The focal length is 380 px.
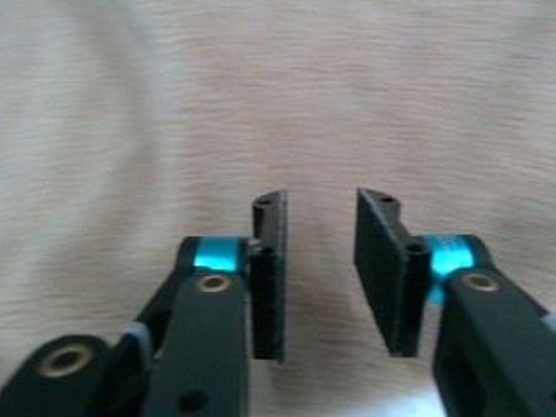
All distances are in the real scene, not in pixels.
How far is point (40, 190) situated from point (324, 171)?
11.9 cm

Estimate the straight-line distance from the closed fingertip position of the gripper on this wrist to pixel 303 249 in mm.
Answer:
25

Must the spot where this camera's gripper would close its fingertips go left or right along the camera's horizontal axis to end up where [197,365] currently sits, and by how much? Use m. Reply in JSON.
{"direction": "left", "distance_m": 0.021}

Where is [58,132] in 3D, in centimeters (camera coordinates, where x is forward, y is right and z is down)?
(17.2, -10.0, -3.4)

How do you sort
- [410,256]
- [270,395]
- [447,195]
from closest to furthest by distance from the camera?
[410,256], [270,395], [447,195]

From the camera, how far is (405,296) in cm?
7.6

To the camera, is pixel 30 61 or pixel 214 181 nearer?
pixel 214 181

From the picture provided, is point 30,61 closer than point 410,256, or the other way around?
point 410,256

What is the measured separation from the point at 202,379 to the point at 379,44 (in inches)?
6.62

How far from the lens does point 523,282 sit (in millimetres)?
123

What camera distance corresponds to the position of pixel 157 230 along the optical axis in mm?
146

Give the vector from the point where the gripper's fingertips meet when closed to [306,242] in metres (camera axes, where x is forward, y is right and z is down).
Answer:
(0.025, 0.000, 0.006)

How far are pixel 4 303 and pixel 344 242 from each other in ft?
0.418

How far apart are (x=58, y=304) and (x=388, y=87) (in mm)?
157

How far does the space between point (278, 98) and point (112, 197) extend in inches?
3.22

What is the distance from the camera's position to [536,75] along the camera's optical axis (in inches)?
6.19

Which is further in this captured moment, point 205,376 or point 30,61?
point 30,61

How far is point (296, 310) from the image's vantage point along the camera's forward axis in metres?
0.127

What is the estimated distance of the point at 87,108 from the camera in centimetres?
17.6

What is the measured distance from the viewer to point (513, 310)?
0.200ft

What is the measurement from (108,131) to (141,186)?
3.6cm

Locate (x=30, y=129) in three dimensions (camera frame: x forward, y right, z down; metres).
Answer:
(0.174, -0.114, -0.037)

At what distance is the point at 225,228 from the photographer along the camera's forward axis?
0.143 meters

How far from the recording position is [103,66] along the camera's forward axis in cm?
18.7

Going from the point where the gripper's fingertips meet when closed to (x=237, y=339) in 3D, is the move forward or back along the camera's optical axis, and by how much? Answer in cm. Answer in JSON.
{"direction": "back", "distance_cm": 5.6}

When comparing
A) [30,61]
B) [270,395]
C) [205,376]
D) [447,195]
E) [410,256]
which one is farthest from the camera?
[30,61]

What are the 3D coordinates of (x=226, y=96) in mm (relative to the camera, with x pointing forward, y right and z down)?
(170, -23, -50)
